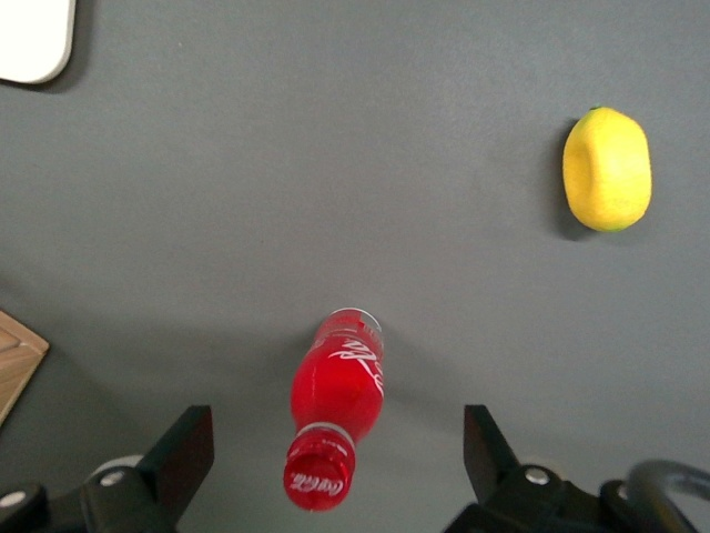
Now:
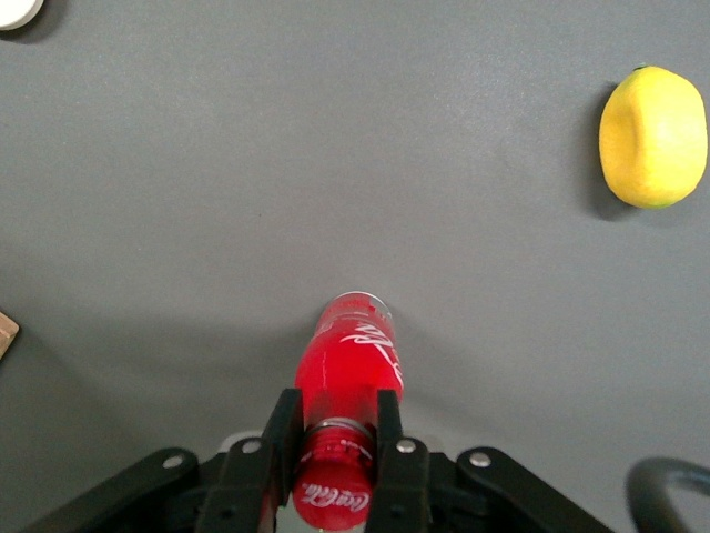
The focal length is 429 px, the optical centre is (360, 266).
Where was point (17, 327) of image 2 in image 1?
[47, 344]
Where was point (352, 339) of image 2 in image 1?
[338, 355]
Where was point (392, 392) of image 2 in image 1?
[372, 401]
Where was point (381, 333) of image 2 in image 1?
[366, 348]
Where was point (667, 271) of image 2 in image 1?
[627, 284]
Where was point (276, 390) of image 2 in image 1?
[278, 394]
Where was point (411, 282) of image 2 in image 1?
[397, 298]
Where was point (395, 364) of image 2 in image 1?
[376, 376]
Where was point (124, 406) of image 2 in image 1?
[143, 414]
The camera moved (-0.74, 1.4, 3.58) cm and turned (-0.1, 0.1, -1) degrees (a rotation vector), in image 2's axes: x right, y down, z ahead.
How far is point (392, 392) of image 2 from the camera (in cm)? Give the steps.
Same point in image 1: (372, 401)
Lens distortion: small
With the camera's turn undone = (372, 401) rotated by (0.1, -0.1, 1) degrees = (369, 400)
Shift in x = 369 - 392 = -23 px
Pixels from centre = 369 - 360 = 9 px
Depth = (focal length * move right - pixels from centre * move ahead) / shift = (429 * (-0.74) - 9 * 3.58) / (-23) = (-317.46 - 32.22) / (-23) = -349.68 / (-23) = 15.2 cm
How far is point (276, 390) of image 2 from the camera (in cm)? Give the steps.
Same point in image 1: (278, 394)
Lens distortion: small
With the camera's turn undone = (278, 394) rotated by (0.1, -0.1, 1) degrees = (275, 392)
Shift in y = 392 - 390 = 2 px, too small to triangulate
Estimated depth ≈ 31.5 cm
